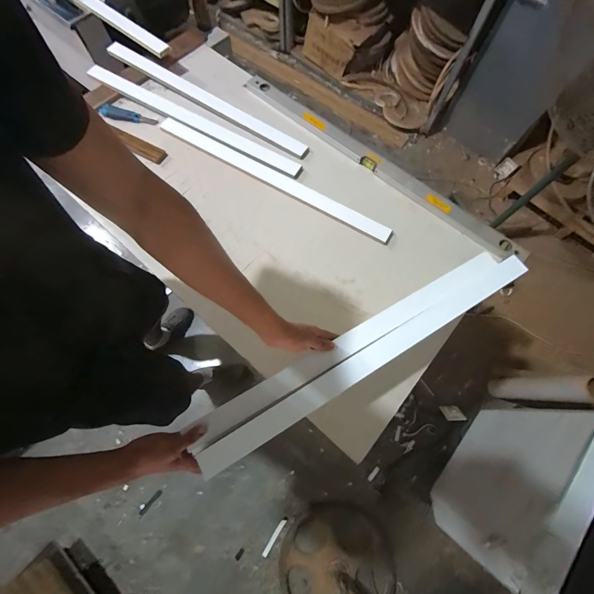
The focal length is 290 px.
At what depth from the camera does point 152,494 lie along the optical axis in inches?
50.12

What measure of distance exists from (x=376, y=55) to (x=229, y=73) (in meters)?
1.446

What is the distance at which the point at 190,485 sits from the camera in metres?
1.309

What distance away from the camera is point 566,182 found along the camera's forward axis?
1663 millimetres

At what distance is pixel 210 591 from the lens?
1175 mm

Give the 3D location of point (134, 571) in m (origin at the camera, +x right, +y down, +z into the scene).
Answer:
(-0.654, 1.099, 1.157)

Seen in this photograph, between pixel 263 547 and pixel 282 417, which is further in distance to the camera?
pixel 263 547

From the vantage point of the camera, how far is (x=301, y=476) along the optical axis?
1.290m

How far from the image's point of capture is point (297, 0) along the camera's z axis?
1870 mm

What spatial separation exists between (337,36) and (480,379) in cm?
221.4

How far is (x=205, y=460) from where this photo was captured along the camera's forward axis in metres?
0.490

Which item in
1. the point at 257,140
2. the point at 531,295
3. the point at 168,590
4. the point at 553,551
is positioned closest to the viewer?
the point at 553,551

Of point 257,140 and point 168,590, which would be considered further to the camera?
point 168,590

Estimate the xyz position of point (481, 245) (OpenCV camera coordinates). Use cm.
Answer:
(48.8, -13.7, 76.3)

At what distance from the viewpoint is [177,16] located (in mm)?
1265

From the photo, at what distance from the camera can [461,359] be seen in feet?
4.855

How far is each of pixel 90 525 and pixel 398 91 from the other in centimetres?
290.5

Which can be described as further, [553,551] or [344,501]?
[344,501]

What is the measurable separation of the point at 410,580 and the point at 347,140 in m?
1.666

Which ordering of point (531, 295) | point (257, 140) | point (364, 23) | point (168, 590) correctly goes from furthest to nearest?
point (364, 23)
point (531, 295)
point (168, 590)
point (257, 140)

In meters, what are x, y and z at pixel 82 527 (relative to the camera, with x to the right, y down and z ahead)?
(-0.886, 0.955, 1.192)

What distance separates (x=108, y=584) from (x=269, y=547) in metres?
0.605

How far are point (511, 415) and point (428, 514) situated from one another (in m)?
0.548
